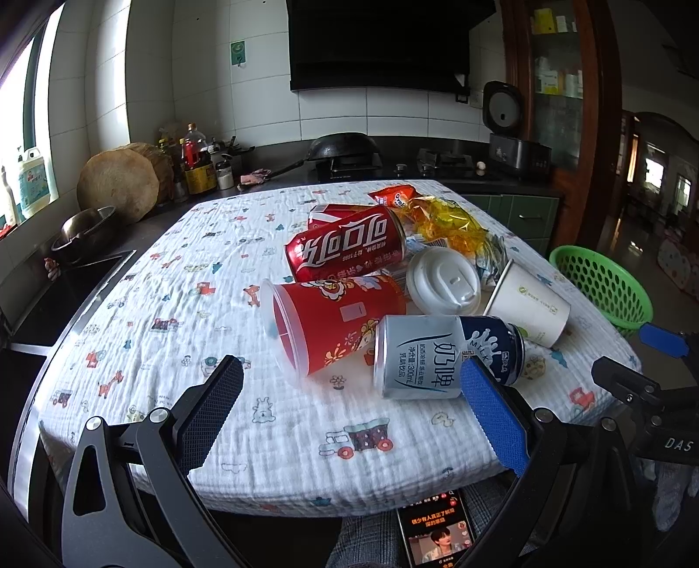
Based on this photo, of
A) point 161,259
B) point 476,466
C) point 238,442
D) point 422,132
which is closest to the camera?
point 476,466

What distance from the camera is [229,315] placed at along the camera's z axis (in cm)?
30.2

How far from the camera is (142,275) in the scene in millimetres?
397

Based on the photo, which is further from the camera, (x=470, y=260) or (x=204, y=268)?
(x=204, y=268)

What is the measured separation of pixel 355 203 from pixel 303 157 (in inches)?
30.54

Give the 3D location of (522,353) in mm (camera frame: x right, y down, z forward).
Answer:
(129, 54, 169)

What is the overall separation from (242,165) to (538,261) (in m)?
1.29

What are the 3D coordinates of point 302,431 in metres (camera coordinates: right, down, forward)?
(-0.039, 0.116, 0.184)

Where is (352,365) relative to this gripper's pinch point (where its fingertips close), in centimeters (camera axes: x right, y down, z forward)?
(0.0, 4.1, 10.8)

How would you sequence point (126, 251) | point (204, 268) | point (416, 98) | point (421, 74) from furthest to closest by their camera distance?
point (416, 98), point (421, 74), point (126, 251), point (204, 268)

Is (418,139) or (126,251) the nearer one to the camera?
(126,251)

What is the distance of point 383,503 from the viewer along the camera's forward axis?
0.15 metres

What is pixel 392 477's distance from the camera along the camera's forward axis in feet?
0.49

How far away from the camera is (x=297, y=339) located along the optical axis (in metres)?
0.18

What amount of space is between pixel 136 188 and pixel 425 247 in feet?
3.08

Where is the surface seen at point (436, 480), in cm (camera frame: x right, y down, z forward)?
(6.1, 14.3, 14.9)

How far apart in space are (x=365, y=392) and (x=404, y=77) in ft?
4.49

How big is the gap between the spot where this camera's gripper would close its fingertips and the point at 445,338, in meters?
0.08

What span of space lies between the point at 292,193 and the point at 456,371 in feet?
2.23

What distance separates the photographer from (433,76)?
3.325 ft

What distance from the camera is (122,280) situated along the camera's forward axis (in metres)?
0.39

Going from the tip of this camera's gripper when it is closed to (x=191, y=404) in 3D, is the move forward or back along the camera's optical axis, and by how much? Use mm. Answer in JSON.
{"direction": "back", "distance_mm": 60}

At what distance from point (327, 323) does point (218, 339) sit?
0.15 m

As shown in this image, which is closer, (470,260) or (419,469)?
(419,469)

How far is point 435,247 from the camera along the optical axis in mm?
300

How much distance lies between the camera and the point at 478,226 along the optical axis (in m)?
0.29

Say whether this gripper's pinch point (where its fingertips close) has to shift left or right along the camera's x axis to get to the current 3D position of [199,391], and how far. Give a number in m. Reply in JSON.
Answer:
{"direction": "left", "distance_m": 0.053}
